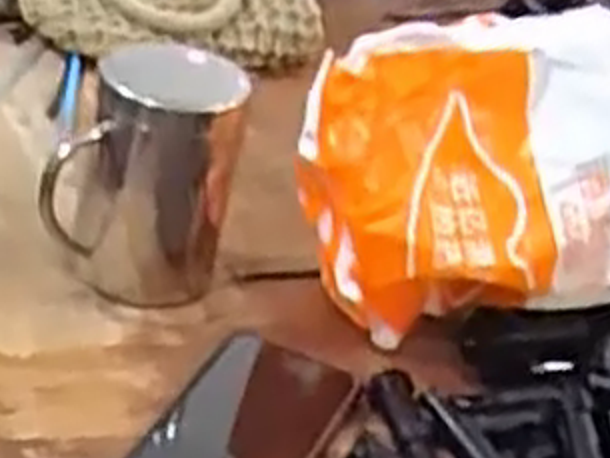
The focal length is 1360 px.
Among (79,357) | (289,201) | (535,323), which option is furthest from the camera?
(289,201)

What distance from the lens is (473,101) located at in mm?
693

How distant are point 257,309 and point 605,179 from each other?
195 millimetres

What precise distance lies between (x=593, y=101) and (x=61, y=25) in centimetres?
41.5

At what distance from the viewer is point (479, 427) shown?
0.67 m

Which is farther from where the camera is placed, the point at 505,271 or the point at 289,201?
the point at 289,201

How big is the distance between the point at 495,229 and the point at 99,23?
0.39 meters

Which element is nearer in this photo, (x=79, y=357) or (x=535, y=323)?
(x=79, y=357)

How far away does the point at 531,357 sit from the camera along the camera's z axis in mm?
737

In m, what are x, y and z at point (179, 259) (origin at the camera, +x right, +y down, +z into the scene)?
(-0.069, 0.016, 0.746)

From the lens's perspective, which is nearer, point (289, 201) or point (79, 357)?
point (79, 357)

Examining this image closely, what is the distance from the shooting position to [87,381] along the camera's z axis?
648 mm

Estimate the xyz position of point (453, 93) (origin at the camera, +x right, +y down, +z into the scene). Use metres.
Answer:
(0.072, -0.066, 0.681)

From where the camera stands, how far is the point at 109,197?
75.7 cm

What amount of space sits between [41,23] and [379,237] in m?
0.41

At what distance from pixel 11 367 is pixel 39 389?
19 millimetres

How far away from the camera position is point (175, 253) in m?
0.75

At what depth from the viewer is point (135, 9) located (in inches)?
37.93

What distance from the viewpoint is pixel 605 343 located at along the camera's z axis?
0.73 metres

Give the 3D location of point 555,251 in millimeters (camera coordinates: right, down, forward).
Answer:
(122, 11, 678)

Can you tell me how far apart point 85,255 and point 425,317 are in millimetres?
189

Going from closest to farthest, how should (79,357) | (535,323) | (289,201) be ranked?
(79,357) < (535,323) < (289,201)

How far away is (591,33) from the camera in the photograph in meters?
0.71
